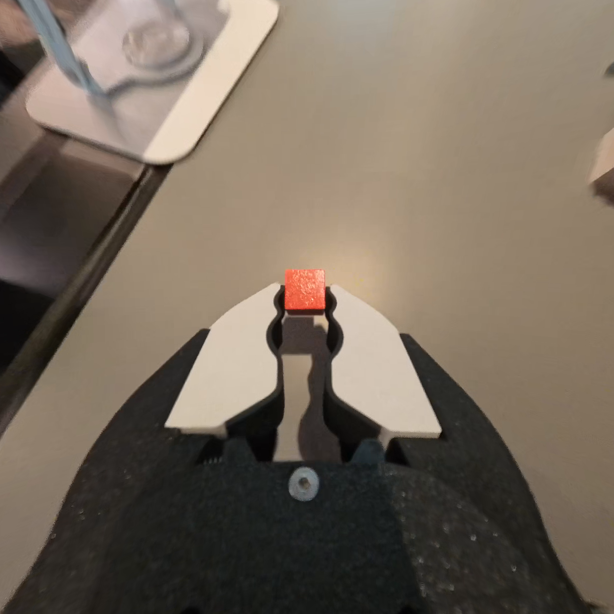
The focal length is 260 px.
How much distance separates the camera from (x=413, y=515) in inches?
1.80

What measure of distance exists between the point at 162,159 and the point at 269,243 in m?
0.117

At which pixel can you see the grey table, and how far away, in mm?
[432, 166], 215 mm

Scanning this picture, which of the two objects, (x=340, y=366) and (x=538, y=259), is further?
(x=538, y=259)

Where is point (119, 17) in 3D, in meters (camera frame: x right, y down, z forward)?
(-0.188, -0.291, 0.258)

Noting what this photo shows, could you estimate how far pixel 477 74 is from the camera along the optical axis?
242 mm

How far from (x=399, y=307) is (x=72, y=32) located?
1.355ft

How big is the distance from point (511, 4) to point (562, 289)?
0.314m

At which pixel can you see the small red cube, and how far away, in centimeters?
(305, 290), 12.6 centimeters

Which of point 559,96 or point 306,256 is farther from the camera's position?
point 559,96

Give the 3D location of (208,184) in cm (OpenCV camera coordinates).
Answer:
(-8.1, -10.1, 21.2)

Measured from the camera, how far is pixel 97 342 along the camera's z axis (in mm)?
178

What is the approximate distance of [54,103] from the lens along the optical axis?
0.231 meters

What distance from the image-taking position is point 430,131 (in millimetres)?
225

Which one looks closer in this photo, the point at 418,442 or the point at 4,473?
the point at 418,442

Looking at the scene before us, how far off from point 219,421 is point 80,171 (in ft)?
0.875

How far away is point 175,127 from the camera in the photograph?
0.222m

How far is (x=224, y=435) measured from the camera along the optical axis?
62 millimetres

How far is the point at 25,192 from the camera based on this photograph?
210 mm
